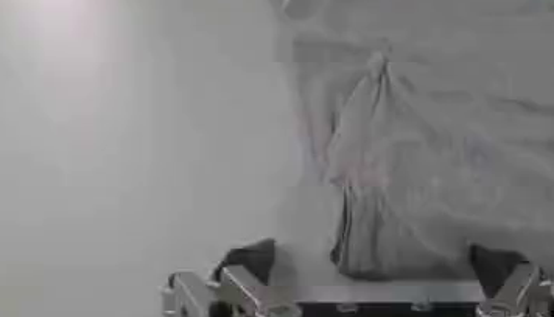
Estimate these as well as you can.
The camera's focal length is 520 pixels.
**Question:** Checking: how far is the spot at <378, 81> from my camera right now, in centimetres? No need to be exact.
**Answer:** 34 centimetres.

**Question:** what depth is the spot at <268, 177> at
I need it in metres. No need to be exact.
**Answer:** 0.27 metres.

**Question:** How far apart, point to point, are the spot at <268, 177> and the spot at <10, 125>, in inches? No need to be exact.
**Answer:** 6 inches.

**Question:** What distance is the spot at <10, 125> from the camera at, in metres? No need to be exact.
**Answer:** 0.31 metres.

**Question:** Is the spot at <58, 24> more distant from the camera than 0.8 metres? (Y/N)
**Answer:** N.

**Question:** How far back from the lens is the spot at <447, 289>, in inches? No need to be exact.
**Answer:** 8 inches.

